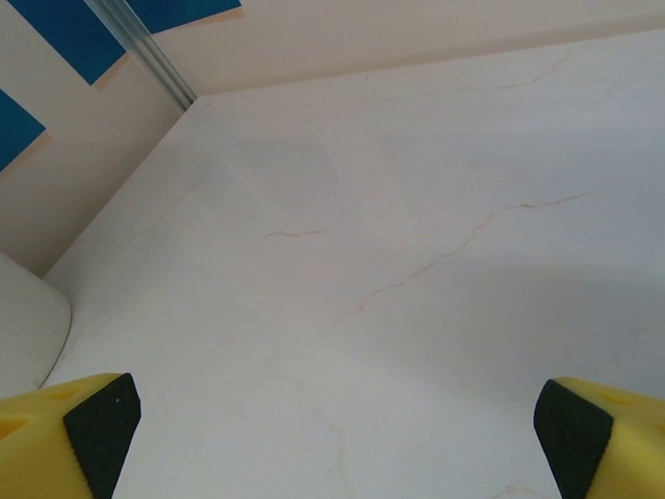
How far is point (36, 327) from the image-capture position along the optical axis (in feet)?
1.56

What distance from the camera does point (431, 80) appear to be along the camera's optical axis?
1.626 feet

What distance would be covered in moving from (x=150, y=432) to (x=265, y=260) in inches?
7.51

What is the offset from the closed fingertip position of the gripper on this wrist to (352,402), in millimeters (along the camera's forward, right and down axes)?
(204, 15, 78)

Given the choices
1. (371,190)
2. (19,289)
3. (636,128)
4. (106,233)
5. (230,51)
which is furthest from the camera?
(230,51)

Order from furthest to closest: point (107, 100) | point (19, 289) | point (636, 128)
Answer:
1. point (107, 100)
2. point (19, 289)
3. point (636, 128)

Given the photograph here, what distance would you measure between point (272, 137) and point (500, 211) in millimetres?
351

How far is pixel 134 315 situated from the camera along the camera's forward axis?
472 millimetres

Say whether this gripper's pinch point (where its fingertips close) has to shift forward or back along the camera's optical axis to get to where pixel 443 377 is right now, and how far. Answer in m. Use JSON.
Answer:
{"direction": "forward", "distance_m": 0.187}

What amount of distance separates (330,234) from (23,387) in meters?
0.39

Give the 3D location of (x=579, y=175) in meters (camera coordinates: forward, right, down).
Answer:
(0.329, 0.203, -0.060)

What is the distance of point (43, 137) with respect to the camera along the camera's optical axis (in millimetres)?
659

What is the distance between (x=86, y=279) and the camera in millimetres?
572

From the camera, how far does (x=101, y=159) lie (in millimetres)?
733

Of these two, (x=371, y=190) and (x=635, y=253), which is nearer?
(x=635, y=253)

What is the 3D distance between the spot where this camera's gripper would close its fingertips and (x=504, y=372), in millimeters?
210

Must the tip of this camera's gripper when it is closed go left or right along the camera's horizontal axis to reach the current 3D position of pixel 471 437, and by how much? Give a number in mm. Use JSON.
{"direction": "right", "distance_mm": 86}

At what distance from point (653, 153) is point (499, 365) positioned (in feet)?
0.69

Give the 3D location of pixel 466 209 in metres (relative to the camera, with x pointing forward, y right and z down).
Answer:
(0.358, 0.119, -0.035)

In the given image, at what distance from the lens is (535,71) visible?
426 millimetres

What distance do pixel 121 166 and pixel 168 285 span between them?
0.40 m

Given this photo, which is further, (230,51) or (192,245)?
(230,51)

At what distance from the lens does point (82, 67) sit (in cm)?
69.2

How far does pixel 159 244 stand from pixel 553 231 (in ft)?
1.51

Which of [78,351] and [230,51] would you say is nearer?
[78,351]

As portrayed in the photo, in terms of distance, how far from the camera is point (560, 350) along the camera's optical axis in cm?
25.9

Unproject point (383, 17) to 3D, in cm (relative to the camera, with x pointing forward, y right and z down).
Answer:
(51.0, 6.7, -29.2)
